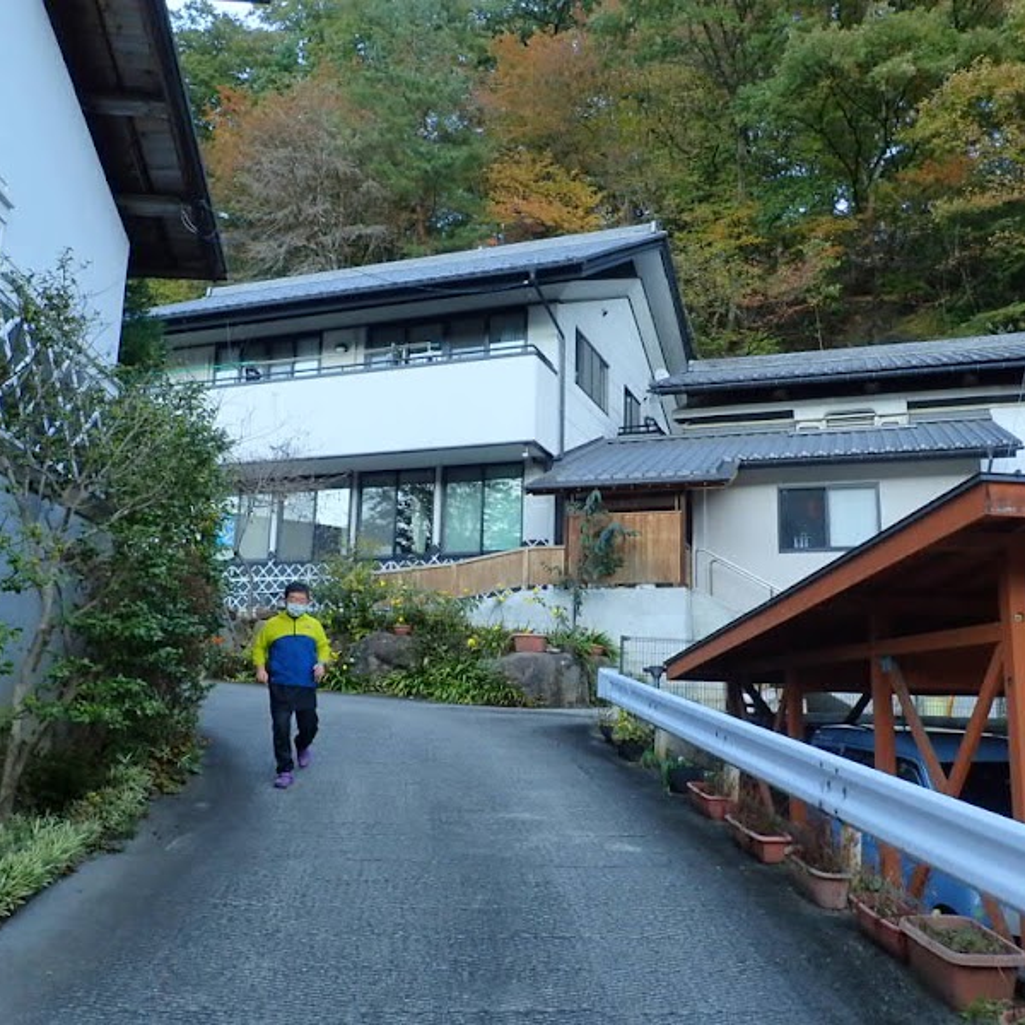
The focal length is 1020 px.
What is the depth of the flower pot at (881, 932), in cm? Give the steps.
Opposite edges: (853, 898), (905, 959)
True size ≈ 38.3 cm
Apparent size = √((905 − 853)² + (959 − 898)²) = 80 px
Distance = focal length × true size / apparent size = 1020 × 38.3 / 80 = 488.3 cm
